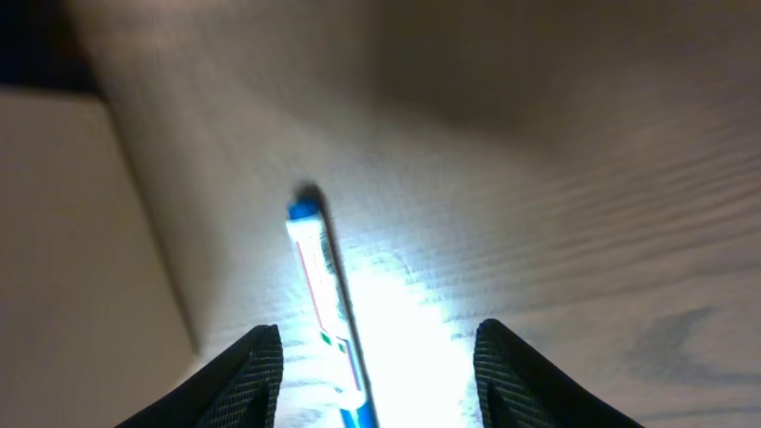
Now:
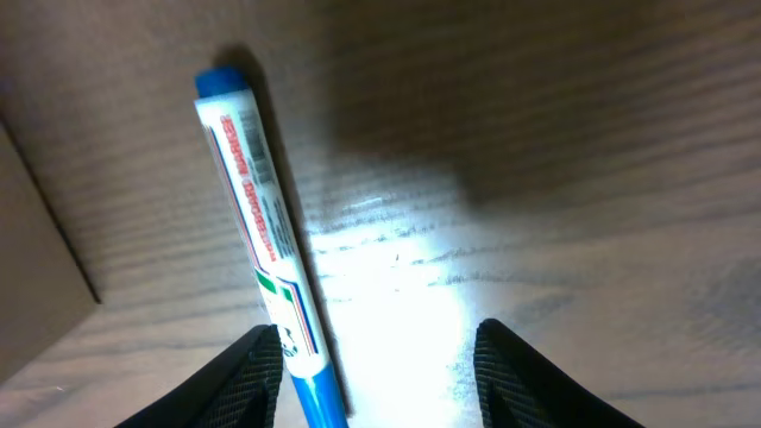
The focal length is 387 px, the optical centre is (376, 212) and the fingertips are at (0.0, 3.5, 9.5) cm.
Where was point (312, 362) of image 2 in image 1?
[356, 398]
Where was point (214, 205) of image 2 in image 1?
[291, 286]
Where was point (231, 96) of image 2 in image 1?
[309, 219]
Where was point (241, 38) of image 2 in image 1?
[313, 179]
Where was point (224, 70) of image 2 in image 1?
[304, 202]
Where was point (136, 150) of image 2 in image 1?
[240, 250]
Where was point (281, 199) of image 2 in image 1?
[339, 283]
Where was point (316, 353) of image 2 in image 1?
[359, 391]
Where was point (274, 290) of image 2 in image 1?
[332, 344]
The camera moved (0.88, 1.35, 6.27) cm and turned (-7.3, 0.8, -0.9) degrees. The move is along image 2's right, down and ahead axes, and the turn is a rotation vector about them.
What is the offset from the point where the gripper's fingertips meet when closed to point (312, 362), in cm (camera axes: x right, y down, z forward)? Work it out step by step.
Same point in image 1: (356, 398)
Lens distortion: small
Corrected for the turn = (356, 398) rotated by (7.3, -0.8, 0.9) degrees = (349, 340)
Shift in x = 349 - 312 = 37 px
Pixels from centre = 349 - 376 = -27 px
Depth = (focal length · move right - pixels from centre · move ahead) / shift = (387 · 0.88 - (-27) · 6.27) / 37 = (340.56 - (-169.29)) / 37 = 509.85 / 37 = 13.8 cm
Right of the camera = (x - centre x) · depth / focal length = (312 - 376) · 13.8 / 387 = -2.3 cm
Down from the camera = (y - centre y) · depth / focal length = (362 - 212) · 13.8 / 387 = 5.3 cm
Offset = (right, down, depth) - fingertips = (-2.3, 5.3, 13.8) - (0.0, 3.5, 9.5) = (-2.3, 1.8, 4.3) cm
Between the fingers? no
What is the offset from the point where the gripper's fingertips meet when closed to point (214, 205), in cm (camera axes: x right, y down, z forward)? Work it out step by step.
Same point in image 1: (291, 286)
Lens distortion: small
Corrected for the turn = (291, 286) rotated by (7.3, -0.8, 0.9) degrees = (286, 235)
Shift in x = 286 - 214 = 72 px
Pixels from centre = 286 - 376 = -90 px
Depth = (focal length · move right - pixels from centre · move ahead) / shift = (387 · 0.88 - (-90) · 6.27) / 72 = (340.56 - (-564.3)) / 72 = 904.86 / 72 = 12.6 cm
Right of the camera = (x - centre x) · depth / focal length = (214 - 376) · 12.6 / 387 = -5.3 cm
Down from the camera = (y - centre y) · depth / focal length = (205 - 212) · 12.6 / 387 = -0.2 cm
Offset = (right, down, depth) - fingertips = (-5.3, -0.2, 12.6) - (0.0, 3.5, 9.5) = (-5.3, -3.7, 3.1) cm
Between the fingers? no
